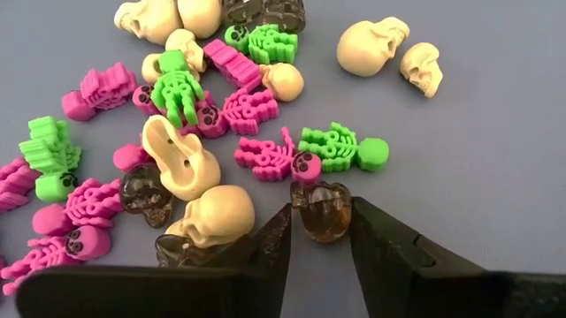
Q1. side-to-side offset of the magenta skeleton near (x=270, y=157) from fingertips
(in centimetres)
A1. Left: 1.6 cm

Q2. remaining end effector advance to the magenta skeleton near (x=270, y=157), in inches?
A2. 0.3 in

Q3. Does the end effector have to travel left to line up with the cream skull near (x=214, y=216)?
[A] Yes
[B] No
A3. A

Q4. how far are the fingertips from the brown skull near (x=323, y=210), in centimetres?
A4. 1.4 cm

